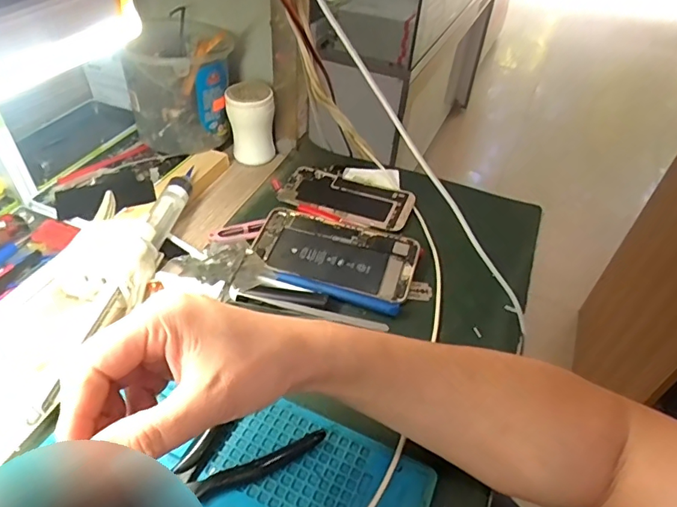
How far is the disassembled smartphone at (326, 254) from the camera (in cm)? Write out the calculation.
Opposite edges: (258, 233), (413, 276)
Actual size across the line of sight ≈ 15.9 cm
Size in the image = √((413 - 258)² + (276 - 233)²) = 161 px
Focal length ≈ 480 px
Depth = focal length × actual size / size in the image = 480 × 15.9 / 161 = 47.4 cm
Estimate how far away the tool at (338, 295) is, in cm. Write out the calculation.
Opposite edges: (275, 277), (399, 311)
Actual size across the line of sight ≈ 11.6 cm
Size in the image = √((399 - 275)² + (311 - 277)²) = 129 px
Depth = focal length × actual size / size in the image = 480 × 11.6 / 129 = 43.2 cm
